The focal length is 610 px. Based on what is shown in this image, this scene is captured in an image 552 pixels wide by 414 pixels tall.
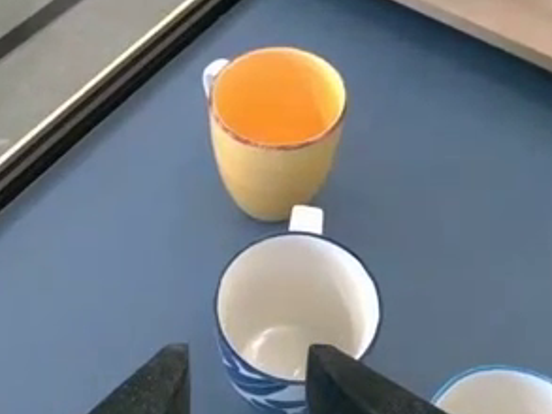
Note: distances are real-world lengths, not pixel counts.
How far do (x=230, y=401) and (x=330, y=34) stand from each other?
340 mm

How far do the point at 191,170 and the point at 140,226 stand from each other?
63 millimetres

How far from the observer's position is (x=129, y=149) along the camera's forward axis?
19.16 inches

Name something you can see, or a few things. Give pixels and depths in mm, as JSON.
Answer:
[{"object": "blue white mug", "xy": [296, 318], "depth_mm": 385}, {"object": "orange mug", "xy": [277, 127], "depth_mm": 427}]

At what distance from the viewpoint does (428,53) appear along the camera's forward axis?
0.555 metres

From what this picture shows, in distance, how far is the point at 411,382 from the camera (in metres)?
0.394

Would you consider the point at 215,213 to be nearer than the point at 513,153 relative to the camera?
Yes

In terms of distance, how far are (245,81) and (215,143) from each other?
0.045m

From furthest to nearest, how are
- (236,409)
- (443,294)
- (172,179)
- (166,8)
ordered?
(166,8), (172,179), (443,294), (236,409)

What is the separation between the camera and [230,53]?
549 millimetres

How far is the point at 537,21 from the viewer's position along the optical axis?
0.518 meters

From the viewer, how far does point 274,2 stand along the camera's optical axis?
23.11 inches

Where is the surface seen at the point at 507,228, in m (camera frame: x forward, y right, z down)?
(0.460, 0.163, 0.017)

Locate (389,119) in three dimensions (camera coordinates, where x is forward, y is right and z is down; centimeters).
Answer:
(51.3, 8.8, -6.9)

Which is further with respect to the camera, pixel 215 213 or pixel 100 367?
pixel 215 213

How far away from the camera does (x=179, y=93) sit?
20.54 inches

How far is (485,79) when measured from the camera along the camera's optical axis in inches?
21.26

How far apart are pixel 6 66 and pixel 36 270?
1525 mm
